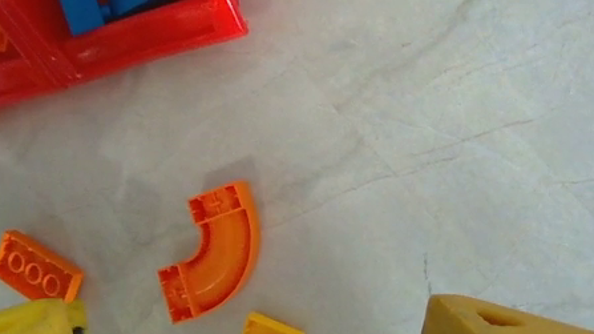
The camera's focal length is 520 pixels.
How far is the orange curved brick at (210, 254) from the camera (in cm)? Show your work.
Real size ≈ 6.0 cm
Opposite edges: (193, 198), (225, 301)
Apparent size = √((225 - 193)² + (301 - 198)²) = 108 px
Distance from the camera = focal length · real size / apparent size = 520 · 6.0 / 108 = 28.9 cm
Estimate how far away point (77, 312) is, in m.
0.331
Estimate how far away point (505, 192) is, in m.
0.254
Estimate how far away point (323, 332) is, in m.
0.281
